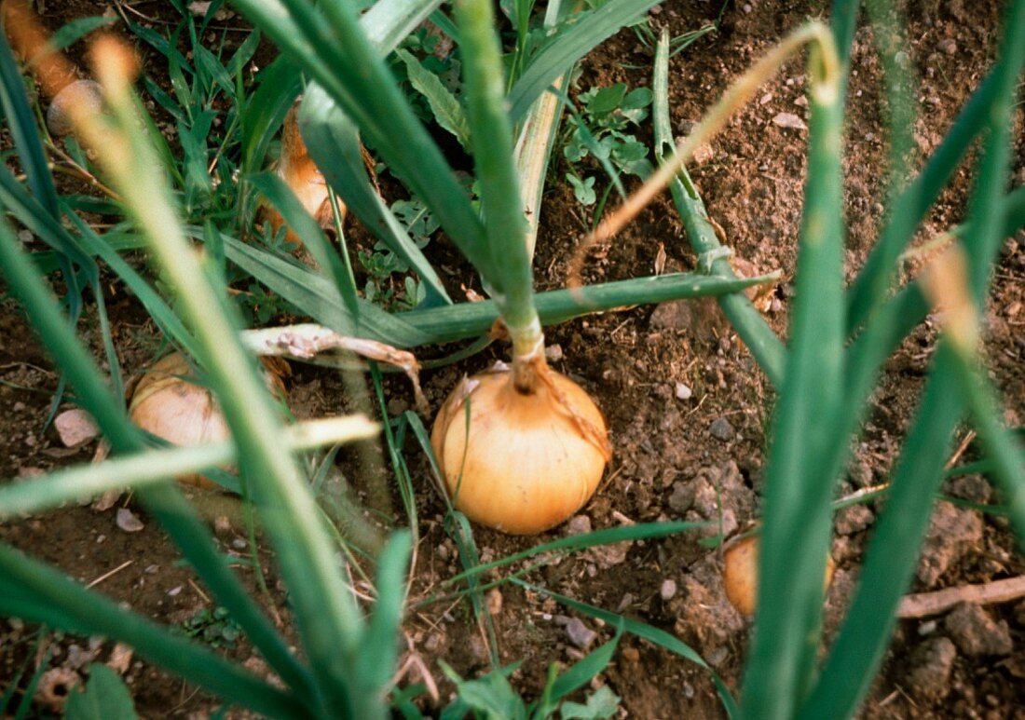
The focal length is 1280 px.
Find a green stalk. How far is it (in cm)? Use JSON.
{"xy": [707, 235], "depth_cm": 60.9}
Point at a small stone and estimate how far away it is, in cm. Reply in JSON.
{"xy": [977, 631], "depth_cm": 53.1}
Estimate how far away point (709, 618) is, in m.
0.56
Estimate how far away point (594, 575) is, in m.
0.58
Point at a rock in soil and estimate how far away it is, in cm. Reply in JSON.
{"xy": [949, 541], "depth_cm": 55.0}
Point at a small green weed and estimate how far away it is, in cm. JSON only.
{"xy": [606, 136], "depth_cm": 70.7}
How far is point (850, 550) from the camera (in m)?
0.57
